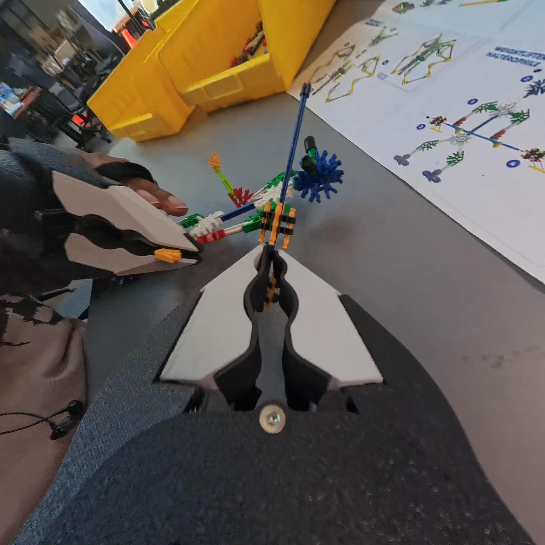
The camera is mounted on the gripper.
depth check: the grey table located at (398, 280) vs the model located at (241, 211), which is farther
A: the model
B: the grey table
A
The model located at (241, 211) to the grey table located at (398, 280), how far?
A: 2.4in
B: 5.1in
B
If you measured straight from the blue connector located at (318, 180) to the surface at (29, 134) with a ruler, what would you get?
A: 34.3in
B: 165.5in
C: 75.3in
B
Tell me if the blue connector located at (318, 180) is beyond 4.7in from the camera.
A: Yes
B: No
A
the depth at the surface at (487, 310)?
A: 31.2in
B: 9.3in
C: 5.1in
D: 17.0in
C
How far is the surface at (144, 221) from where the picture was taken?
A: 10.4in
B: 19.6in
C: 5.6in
C
